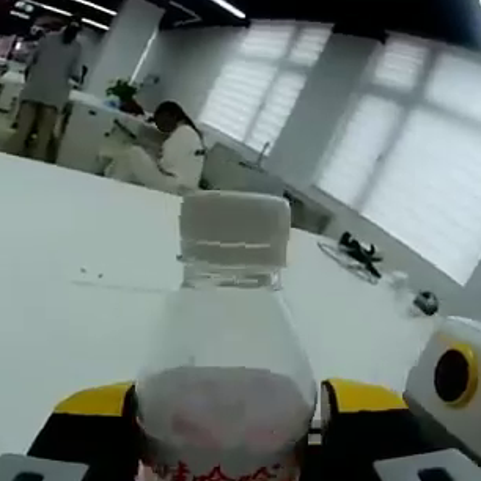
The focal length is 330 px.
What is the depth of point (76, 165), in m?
3.140
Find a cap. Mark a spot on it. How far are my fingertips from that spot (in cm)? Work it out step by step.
Where the fingertips would meet: at (224, 366), depth ≈ 12.4 cm
Cap: at (231, 228), depth ≈ 9.2 cm
Ahead = object depth - fingertip depth = 9.2 - 12.4 = -3.2 cm
Right of the fingertips ≈ 0.3 cm
Down from the fingertips ≈ -5.3 cm
Distance = sqrt(ahead^2 + right^2 + down^2) = sqrt((-3.2)^2 + 0.3^2 + (-5.3)^2) = 6.2 cm
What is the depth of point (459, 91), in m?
2.112
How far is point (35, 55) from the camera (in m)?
2.154
